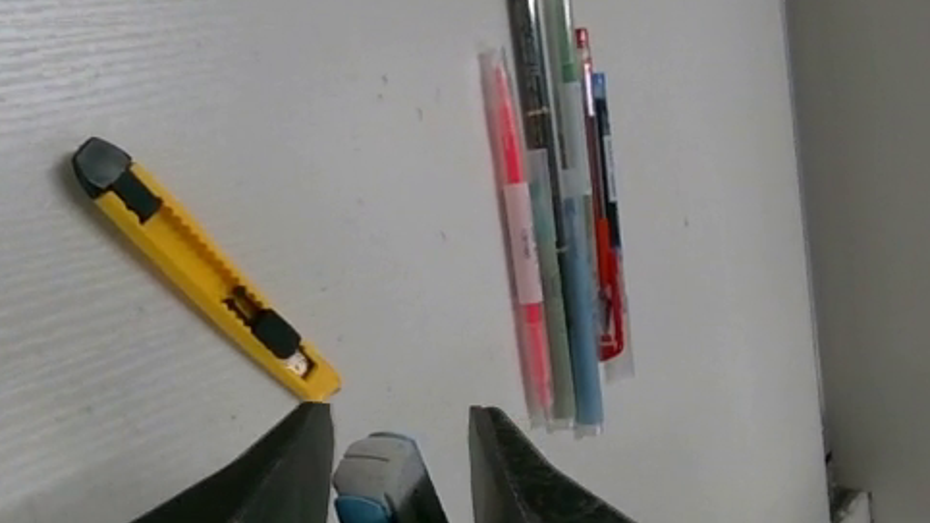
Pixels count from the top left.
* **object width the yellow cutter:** 1.5 centimetres.
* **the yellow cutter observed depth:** 18.5 centimetres.
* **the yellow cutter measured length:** 10.1 centimetres.
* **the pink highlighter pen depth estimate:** 29.4 centimetres.
